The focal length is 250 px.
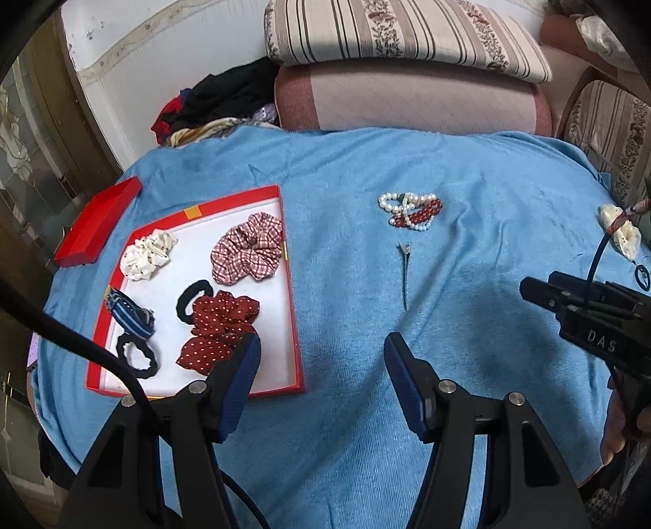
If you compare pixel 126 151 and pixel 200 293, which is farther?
pixel 126 151

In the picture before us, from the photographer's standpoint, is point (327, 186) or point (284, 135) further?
point (284, 135)

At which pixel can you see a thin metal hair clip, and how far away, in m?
[405,272], 0.251 m

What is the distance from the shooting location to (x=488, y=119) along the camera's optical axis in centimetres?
44.4

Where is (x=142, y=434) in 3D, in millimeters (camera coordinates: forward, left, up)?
(47, 53, -47)

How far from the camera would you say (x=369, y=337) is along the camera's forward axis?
21.3 centimetres

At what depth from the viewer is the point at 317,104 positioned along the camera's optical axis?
0.488 m

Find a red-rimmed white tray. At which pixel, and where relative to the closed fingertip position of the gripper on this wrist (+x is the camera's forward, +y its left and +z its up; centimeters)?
(276, 319), offset (10.0, 4.4, -0.9)

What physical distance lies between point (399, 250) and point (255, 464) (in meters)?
0.254

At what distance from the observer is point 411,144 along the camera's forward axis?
422 millimetres

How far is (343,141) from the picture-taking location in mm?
450

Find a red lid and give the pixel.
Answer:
(98, 222)

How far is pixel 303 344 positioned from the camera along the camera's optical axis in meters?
0.217

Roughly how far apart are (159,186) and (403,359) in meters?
0.593

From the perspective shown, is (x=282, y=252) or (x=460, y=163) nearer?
(x=282, y=252)

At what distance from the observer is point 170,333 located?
0.228m

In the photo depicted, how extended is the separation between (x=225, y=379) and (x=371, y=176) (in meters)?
0.353

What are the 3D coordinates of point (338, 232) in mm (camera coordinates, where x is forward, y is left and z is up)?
(292, -17, 47)

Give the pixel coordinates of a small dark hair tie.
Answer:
(642,278)

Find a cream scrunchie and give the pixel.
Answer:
(621, 235)

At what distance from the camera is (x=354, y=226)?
0.966 feet

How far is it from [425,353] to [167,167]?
0.625 meters
